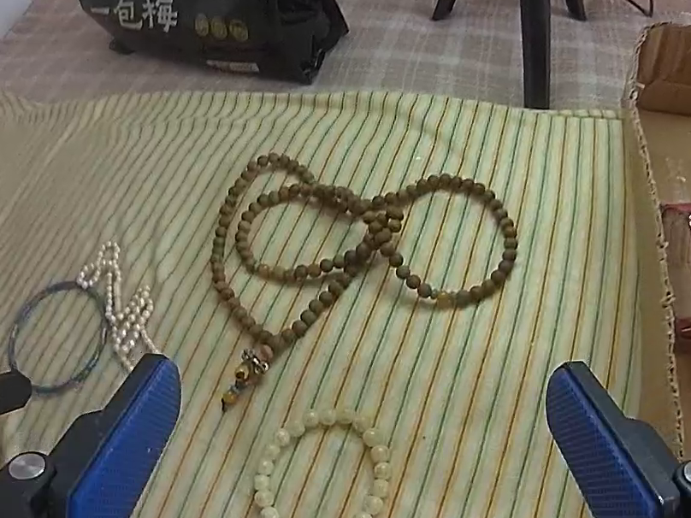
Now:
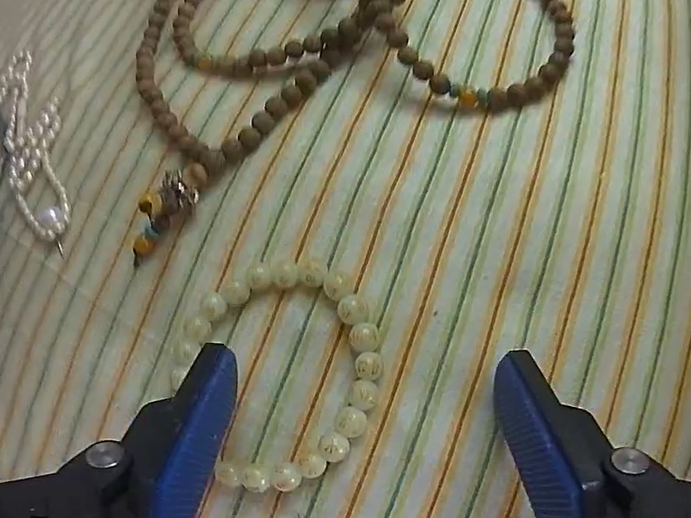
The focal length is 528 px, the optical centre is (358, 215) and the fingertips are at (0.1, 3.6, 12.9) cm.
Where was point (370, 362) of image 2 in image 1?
[384, 468]
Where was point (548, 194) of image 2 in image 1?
[496, 358]
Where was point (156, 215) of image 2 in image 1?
[241, 379]
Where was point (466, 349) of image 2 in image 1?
[444, 458]
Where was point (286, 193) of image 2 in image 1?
[326, 365]
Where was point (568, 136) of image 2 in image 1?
[510, 319]
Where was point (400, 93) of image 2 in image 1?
[398, 296]
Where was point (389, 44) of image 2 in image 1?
[390, 263]
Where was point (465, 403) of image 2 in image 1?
[444, 491]
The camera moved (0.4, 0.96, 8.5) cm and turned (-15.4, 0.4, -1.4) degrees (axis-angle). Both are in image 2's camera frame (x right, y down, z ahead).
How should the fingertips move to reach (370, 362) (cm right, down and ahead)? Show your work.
In image 1: (384, 468)
Lens distortion: too large to triangulate
Depth by eye ≈ 12.9 cm
Right of the camera = (x - centre x) · depth / focal length = (370 - 358) · 12.9 / 528 = 0.3 cm
Down from the camera = (y - centre y) · depth / focal length = (362 - 215) · 12.9 / 528 = 3.6 cm
Offset = (right, down, depth) - fingertips = (0.3, 3.6, 12.9) - (0.1, 3.6, 12.9) = (0.2, 0.0, 0.0) cm
Between the fingers? yes
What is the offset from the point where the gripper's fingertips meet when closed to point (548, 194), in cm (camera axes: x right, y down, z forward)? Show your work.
In image 1: (496, 358)
Lens distortion: small
Corrected for the turn = (496, 358) rotated by (15.4, -0.4, 1.4) degrees = (486, 216)
Shift in x = 486 - 548 = -62 px
Pixels from centre = 486 - 358 = 128 px
Depth = (focal length · move right - pixels from centre · move ahead) / shift = (528 · 0.4 - 128 · 8.5) / (-62) = (211.2 - 1088) / (-62) = -876.8 / (-62) = 14.1 cm
Right of the camera ≈ 5.4 cm
Down from the camera ≈ -0.6 cm
Offset = (right, down, depth) - fingertips = (5.4, -0.6, 14.1) - (0.1, 3.6, 12.9) = (5.3, -4.2, 1.2) cm
Between the fingers? no
